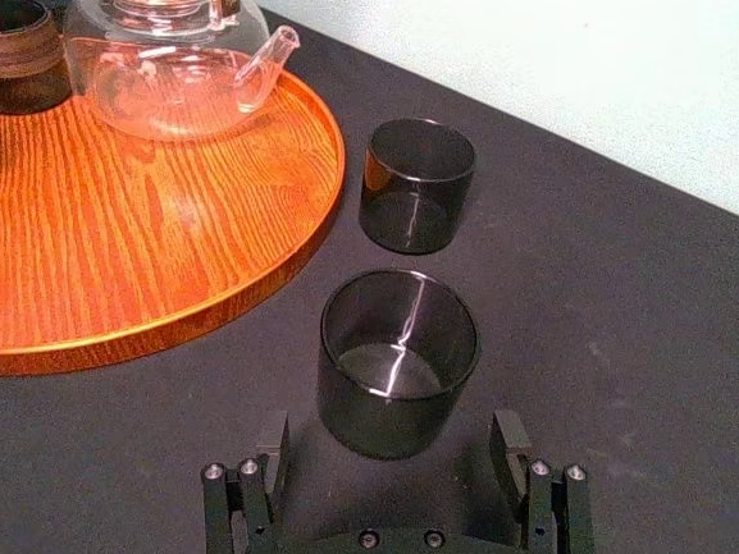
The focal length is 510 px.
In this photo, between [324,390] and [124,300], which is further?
[124,300]

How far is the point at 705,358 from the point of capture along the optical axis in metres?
0.281

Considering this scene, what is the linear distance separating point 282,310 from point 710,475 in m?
0.225

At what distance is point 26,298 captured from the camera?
0.259 m

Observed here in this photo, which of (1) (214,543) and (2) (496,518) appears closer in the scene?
(1) (214,543)

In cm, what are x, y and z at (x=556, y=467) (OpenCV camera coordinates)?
(8.5, 8.7, 22.9)

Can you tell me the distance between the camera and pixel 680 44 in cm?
35.1

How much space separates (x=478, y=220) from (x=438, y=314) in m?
0.131

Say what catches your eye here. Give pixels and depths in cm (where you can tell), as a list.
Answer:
- tray (115, 248): 28.8 cm
- glass (400, 358)

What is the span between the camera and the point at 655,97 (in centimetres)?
37.9

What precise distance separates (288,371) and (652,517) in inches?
6.95

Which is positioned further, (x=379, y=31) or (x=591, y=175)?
(x=379, y=31)

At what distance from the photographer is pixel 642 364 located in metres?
0.274

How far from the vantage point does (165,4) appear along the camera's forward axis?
1.025 ft

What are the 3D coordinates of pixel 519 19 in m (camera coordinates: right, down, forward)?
(0.123, -0.211, 0.409)

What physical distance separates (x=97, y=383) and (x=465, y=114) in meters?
0.352

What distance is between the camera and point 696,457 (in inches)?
9.40

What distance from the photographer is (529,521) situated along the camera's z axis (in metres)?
0.144
